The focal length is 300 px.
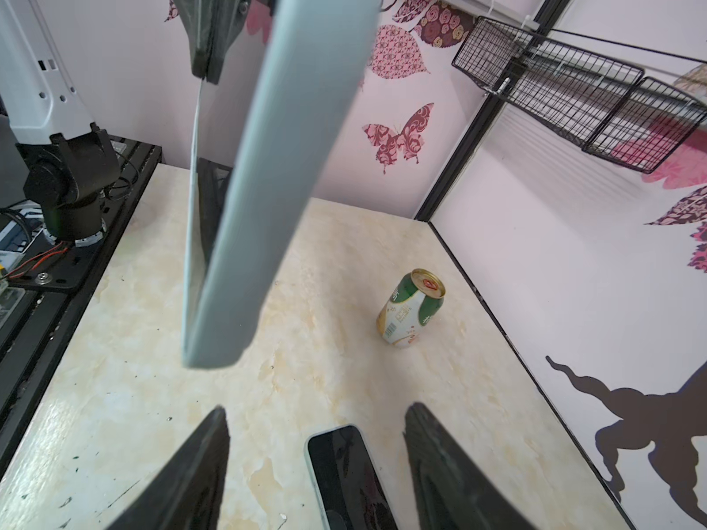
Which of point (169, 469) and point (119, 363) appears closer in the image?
point (169, 469)

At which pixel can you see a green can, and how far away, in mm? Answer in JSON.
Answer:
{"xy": [411, 307], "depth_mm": 443}

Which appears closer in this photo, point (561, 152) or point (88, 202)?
point (88, 202)

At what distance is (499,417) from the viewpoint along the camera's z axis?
48.9 cm

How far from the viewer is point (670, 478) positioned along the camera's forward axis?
466mm

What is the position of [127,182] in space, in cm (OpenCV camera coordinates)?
(-41.7, -14.1, 49.4)

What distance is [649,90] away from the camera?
1.637ft

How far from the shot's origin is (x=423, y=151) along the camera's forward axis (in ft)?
2.682

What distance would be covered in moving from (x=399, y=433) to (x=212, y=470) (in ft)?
1.197

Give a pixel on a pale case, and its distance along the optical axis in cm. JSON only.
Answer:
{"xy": [340, 477], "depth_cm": 32.4}

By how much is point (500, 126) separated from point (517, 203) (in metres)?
0.200

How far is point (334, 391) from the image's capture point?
399mm

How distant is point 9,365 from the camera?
0.259m

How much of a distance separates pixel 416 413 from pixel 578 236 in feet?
2.109

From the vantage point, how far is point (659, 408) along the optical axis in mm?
486

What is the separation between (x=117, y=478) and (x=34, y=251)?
0.968 ft

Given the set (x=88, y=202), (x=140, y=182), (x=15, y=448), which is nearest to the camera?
(x=15, y=448)

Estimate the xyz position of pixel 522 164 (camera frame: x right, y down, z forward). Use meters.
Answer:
(0.370, -0.211, 0.707)

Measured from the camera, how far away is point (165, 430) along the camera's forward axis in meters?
0.286
